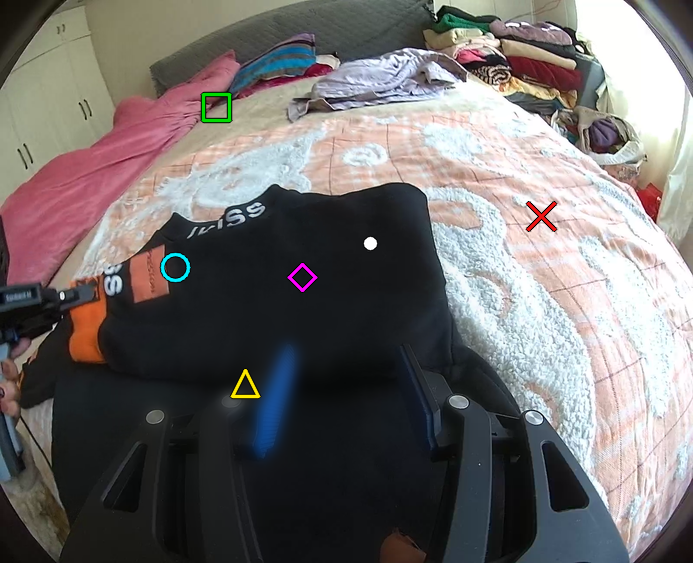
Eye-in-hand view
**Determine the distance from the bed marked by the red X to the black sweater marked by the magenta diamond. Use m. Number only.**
0.232

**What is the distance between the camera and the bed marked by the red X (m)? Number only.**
0.203

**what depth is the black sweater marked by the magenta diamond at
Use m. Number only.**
0.190

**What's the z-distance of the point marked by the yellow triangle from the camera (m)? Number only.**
0.087

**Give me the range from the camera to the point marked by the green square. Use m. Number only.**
1.223

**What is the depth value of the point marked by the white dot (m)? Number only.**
0.187

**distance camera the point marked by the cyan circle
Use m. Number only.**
0.209

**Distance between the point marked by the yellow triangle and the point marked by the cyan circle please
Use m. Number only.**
0.178

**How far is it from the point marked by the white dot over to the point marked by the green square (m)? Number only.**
1.679

